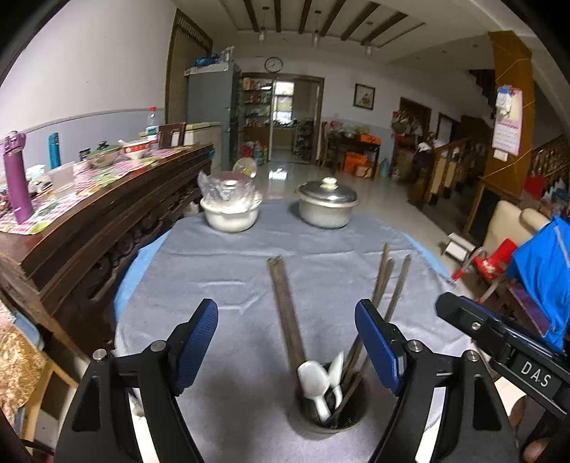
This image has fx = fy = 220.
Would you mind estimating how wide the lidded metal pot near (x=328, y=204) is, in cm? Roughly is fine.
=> 19 cm.
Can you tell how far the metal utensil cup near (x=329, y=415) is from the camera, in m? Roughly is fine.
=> 0.19 m.
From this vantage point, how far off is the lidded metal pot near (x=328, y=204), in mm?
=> 633 mm.
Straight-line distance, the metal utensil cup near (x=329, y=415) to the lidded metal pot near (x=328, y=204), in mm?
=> 547 mm.
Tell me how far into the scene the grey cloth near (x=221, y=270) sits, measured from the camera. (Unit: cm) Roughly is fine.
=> 48 cm.
